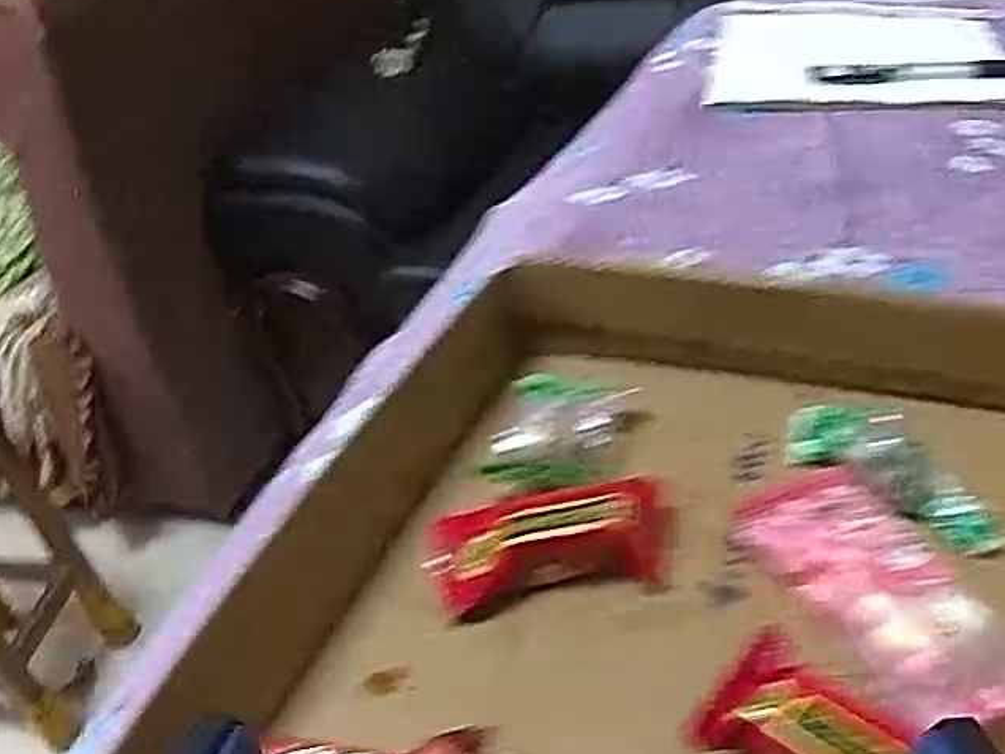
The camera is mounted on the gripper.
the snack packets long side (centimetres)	7
